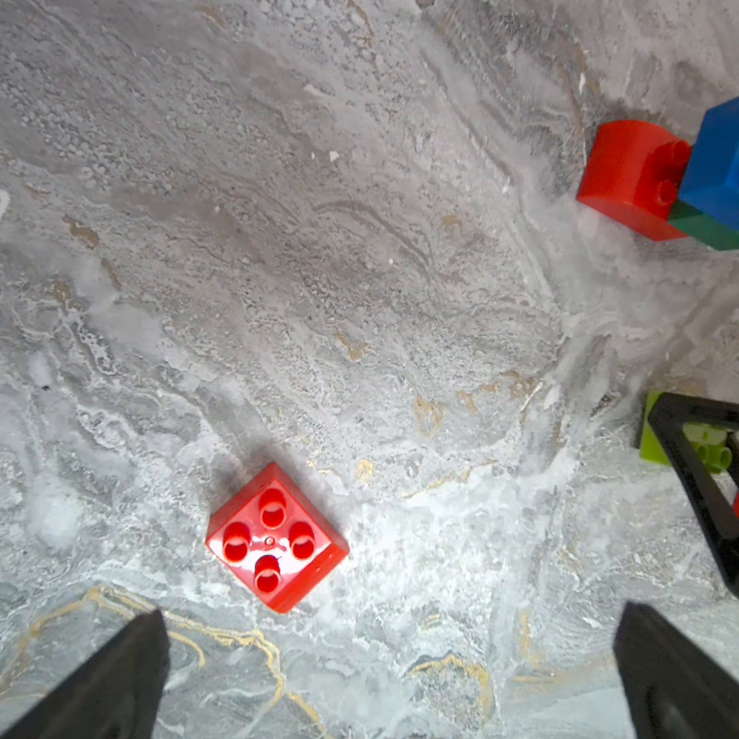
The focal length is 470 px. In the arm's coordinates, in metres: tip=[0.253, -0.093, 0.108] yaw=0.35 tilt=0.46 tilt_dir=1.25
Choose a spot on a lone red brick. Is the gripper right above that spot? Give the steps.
Lone red brick: pixel (275, 536)
Spot straight below the gripper: (322, 472)
Offset right in the image ≈ -0.020 m
Offset up in the image ≈ -0.013 m
Image right, in the arm's axes = (cos(yaw), sin(yaw)) = (cos(0.35), sin(0.35)) = (0.939, 0.343)
Image up, in the arm's axes = (-sin(yaw), cos(yaw)) = (-0.343, 0.939)
Move = offset right × image right + offset up × image up = -0.020 × (0.939, 0.343) + (-0.013) × (-0.343, 0.939) = (-0.014, -0.019) m
Goal = tip + move = (0.253, -0.093) + (-0.014, -0.019) = (0.239, -0.112) m
Distance to move = √((-0.014)² + (-0.019)²) = 0.024 m
Lined up (within 0.02 m)? 0.024 ≥ 0.02, so no
